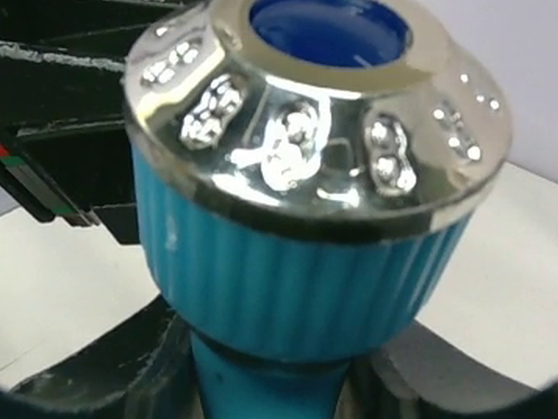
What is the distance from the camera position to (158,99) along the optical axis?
66 millimetres

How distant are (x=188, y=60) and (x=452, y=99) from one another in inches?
1.18

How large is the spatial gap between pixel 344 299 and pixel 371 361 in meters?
0.021

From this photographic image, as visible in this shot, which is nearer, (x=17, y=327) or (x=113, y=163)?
(x=113, y=163)

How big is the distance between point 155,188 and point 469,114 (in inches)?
1.42

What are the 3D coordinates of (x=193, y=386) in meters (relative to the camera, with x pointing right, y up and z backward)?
(-0.010, -0.021, -0.072)

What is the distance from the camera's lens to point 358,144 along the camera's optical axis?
6.2 cm

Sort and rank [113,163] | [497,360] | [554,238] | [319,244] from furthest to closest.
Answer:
[554,238] → [497,360] → [113,163] → [319,244]

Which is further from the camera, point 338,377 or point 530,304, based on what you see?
point 530,304

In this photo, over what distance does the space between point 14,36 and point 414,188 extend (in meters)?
0.104

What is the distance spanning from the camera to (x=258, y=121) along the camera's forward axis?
6.2 centimetres

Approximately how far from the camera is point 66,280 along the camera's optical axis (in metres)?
0.653

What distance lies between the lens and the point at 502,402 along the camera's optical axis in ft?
0.109

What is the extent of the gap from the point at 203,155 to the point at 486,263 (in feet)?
2.161

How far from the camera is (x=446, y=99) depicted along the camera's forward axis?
6.8 cm

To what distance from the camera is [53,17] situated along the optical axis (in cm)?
13.5

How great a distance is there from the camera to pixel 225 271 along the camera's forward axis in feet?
0.216

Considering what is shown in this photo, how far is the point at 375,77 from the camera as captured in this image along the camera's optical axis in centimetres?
6.6

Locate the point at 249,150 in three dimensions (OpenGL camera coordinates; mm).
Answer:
(-3, 6, -61)

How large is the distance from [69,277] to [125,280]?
0.202 feet

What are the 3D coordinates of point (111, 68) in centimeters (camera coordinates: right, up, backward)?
(-3.4, 2.9, -12.2)

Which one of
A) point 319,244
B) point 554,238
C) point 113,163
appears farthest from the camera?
point 554,238

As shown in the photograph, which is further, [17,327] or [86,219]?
[17,327]
